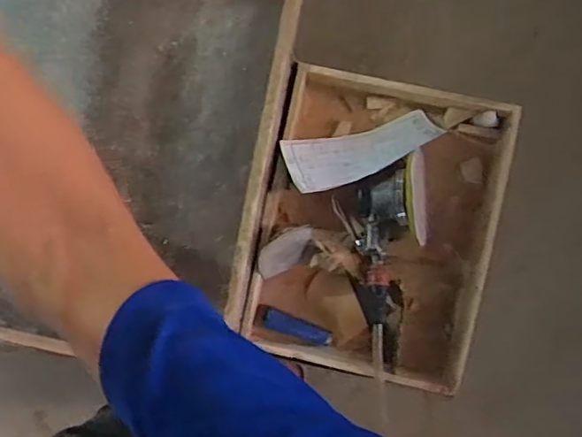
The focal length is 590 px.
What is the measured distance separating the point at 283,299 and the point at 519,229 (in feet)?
1.146

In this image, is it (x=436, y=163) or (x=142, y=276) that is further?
(x=436, y=163)

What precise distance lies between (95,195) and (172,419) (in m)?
0.125

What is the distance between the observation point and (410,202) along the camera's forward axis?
0.703 metres

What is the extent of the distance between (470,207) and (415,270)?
11.4 cm

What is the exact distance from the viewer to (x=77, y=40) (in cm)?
74.6

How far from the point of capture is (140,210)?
728 mm

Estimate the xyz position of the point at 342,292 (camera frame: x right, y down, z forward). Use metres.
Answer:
(0.068, 0.097, 0.775)

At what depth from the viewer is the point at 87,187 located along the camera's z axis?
1.021 feet

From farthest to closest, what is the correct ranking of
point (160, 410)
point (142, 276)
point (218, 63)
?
point (218, 63), point (142, 276), point (160, 410)

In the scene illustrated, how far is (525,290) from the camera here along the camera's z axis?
3.223 feet

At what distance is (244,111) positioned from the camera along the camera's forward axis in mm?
729

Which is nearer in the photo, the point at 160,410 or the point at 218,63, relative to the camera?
the point at 160,410

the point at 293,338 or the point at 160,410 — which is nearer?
the point at 160,410

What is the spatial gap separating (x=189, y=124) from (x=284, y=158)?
0.412ft

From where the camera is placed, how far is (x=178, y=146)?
741 mm

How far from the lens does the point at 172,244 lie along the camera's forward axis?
2.412 ft

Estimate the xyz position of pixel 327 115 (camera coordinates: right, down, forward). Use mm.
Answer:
(49, -138, 794)

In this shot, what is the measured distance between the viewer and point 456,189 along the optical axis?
71.8 centimetres

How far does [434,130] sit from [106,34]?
0.432 metres

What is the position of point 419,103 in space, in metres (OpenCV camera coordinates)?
(0.166, -0.149, 0.763)

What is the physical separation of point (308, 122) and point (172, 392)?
0.567 metres

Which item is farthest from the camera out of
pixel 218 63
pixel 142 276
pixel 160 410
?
pixel 218 63
